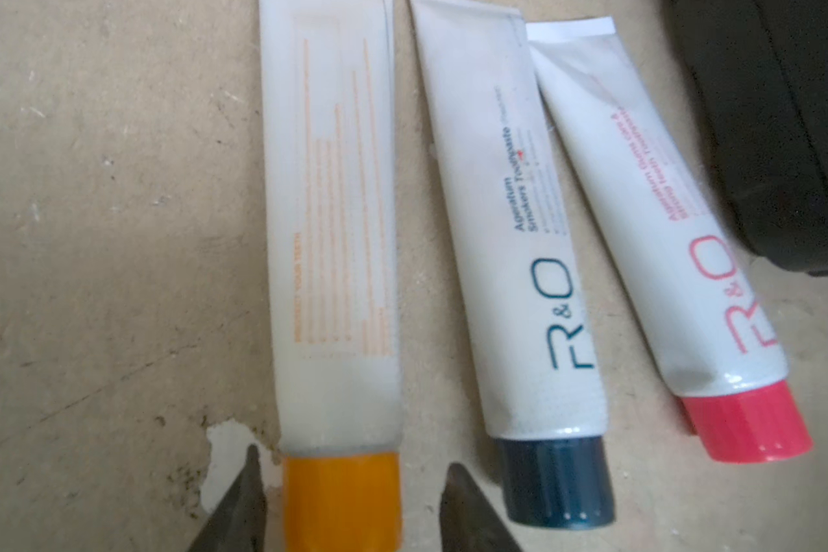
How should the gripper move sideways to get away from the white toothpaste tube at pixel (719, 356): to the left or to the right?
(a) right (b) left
b
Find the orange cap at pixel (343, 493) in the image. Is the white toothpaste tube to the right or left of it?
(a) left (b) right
b
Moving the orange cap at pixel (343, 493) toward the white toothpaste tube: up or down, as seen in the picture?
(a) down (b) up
b
